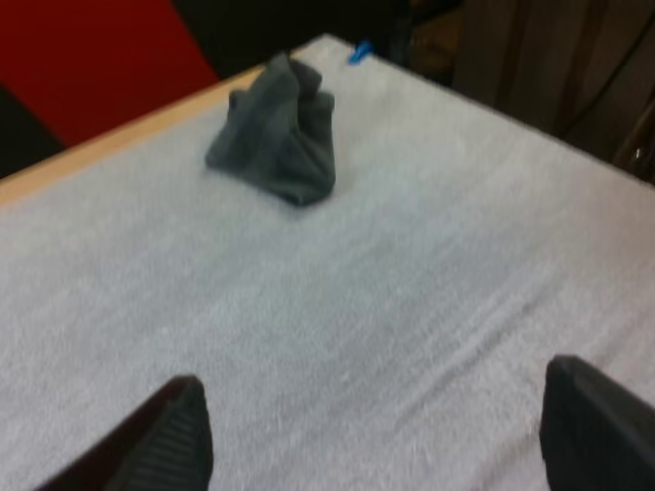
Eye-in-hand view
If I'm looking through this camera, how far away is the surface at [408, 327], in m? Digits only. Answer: 0.513
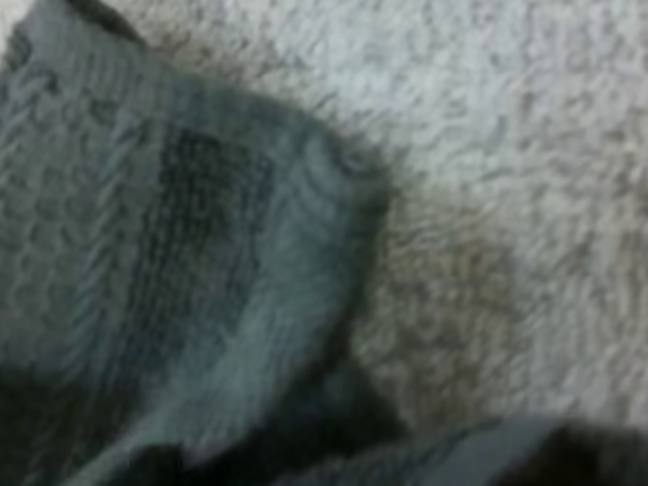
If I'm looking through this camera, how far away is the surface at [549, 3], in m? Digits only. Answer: 0.113
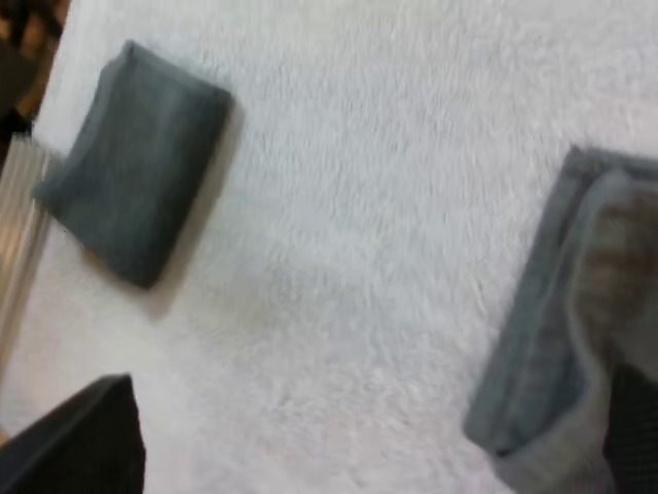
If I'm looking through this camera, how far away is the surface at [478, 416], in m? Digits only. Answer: 0.294
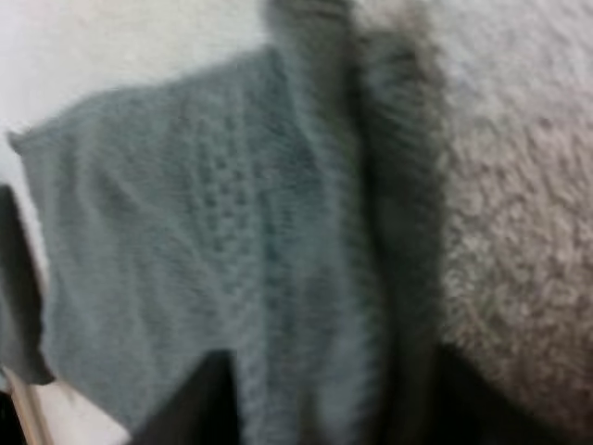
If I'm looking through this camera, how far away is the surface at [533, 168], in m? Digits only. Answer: 0.087
